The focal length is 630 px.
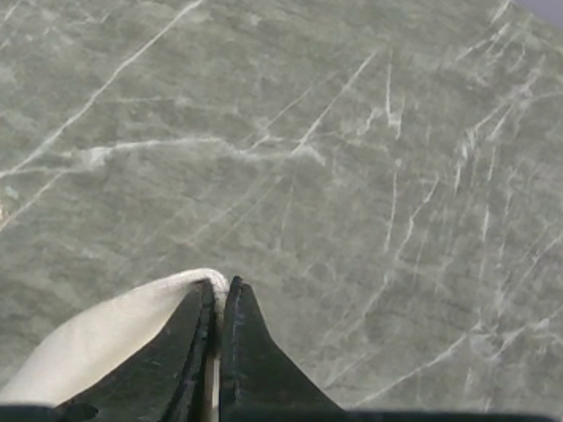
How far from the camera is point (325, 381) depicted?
1.321ft

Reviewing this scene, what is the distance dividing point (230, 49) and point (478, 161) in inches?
7.69

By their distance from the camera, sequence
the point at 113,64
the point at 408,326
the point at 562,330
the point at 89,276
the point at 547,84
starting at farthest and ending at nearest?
1. the point at 547,84
2. the point at 562,330
3. the point at 408,326
4. the point at 113,64
5. the point at 89,276

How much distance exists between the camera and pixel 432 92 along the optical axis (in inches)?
18.15

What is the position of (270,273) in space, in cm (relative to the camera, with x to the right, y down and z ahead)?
(-0.8, 4.1, 40.4)

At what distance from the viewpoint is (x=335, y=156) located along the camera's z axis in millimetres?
431

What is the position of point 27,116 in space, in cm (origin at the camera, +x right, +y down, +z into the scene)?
(-15.7, -5.8, 37.7)

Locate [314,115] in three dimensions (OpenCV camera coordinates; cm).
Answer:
(2.2, -6.6, 43.2)

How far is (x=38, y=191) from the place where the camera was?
371 millimetres

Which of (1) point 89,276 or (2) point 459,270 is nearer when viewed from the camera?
(1) point 89,276

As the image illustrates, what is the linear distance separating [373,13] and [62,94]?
0.227 metres

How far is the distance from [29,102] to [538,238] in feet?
1.199

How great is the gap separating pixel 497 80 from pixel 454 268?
149 millimetres

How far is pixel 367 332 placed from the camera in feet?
1.366

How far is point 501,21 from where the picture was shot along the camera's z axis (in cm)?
48.9

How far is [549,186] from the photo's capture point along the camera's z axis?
0.477 metres

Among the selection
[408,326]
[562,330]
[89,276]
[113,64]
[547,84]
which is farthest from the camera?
[547,84]

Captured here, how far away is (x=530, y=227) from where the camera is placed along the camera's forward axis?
18.34 inches

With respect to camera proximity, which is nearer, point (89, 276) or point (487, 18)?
point (89, 276)

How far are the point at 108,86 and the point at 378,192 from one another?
19.4 centimetres

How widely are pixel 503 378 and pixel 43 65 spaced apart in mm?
371

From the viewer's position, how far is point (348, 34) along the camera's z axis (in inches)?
17.71
